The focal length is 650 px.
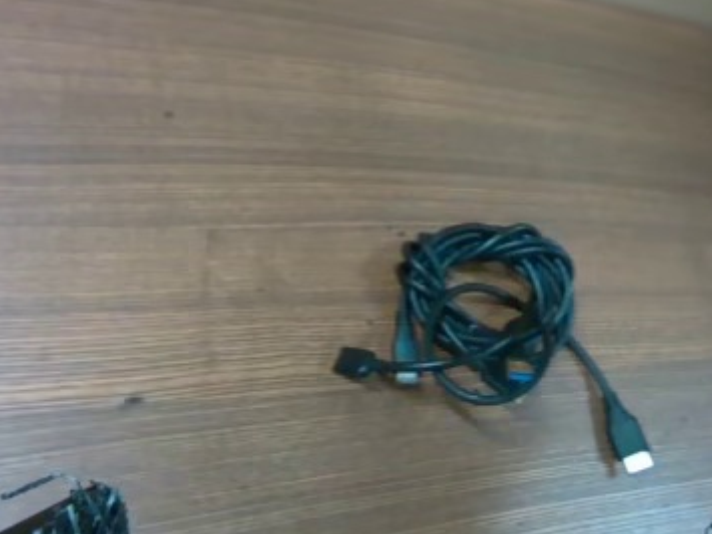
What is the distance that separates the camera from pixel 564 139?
1.697 ft

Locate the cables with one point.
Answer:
(486, 314)

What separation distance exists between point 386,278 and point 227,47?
199 millimetres

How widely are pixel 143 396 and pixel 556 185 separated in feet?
1.07

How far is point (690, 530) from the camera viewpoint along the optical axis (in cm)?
36.8

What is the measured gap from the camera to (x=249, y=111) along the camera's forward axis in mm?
443

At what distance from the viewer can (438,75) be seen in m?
0.51

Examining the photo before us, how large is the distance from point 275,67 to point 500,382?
10.55 inches

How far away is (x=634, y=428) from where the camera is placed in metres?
0.38

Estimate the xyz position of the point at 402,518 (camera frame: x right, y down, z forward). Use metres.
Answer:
(0.024, 0.130, 0.331)

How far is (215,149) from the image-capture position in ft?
1.38

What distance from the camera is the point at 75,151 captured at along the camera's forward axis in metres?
0.39

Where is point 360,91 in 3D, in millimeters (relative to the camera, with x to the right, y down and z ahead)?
(4, -126, 480)

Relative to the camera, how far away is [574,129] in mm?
529

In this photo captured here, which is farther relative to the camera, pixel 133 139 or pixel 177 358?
pixel 133 139

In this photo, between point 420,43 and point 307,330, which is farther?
point 420,43

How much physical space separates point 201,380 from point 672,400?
0.30 metres

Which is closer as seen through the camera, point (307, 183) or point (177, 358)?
point (177, 358)
